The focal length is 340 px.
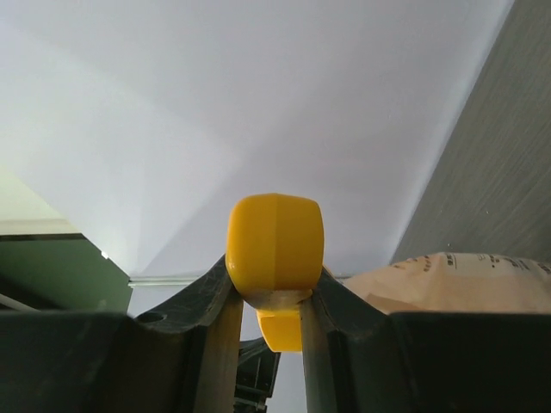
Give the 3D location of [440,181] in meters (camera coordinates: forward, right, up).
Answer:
(0.639, 0.311, 0.048)

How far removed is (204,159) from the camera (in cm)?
72.5

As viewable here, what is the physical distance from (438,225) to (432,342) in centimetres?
69.2

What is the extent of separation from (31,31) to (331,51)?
1.448ft

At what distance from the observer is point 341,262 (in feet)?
3.83

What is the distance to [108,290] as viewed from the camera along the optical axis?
305.1cm

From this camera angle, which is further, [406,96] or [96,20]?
[406,96]

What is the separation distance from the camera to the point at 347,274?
1.24m

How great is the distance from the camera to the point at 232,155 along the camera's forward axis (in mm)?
711

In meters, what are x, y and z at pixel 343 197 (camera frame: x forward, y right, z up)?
(0.833, 0.166, 0.022)

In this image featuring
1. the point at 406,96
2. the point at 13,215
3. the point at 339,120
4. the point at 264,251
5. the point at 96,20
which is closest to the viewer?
the point at 264,251

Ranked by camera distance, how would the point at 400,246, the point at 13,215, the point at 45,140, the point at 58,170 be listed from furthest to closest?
1. the point at 13,215
2. the point at 400,246
3. the point at 58,170
4. the point at 45,140

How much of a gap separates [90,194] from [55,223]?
371 mm

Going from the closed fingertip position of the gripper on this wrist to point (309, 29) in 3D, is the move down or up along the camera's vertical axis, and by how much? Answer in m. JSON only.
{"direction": "up", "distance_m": 0.269}

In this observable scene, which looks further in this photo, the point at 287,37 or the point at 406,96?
the point at 406,96

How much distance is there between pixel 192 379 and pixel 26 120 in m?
0.77

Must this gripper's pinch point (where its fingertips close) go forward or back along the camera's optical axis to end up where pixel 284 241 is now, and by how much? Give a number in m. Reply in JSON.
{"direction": "back", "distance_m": 0.061}

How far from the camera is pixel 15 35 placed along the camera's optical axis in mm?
493

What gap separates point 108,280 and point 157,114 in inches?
107.36

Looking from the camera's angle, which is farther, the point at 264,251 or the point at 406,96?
the point at 406,96

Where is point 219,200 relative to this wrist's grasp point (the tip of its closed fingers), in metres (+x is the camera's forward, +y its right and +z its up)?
(0.710, -0.142, 0.032)

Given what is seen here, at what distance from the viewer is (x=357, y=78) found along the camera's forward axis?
0.54 metres

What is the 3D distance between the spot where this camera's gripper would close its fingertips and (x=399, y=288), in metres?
0.19

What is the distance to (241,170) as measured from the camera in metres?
0.75

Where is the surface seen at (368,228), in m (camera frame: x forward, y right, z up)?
(0.961, 0.260, -0.063)

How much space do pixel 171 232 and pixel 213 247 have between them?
14.8cm

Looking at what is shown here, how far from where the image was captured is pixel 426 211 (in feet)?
2.35
